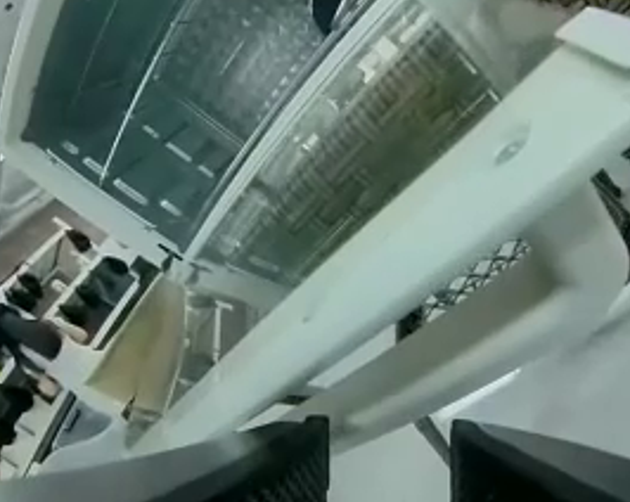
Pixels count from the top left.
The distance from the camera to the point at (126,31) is 346 millimetres.
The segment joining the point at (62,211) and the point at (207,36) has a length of 4399 millimetres.
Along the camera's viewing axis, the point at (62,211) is 3859 millimetres out.
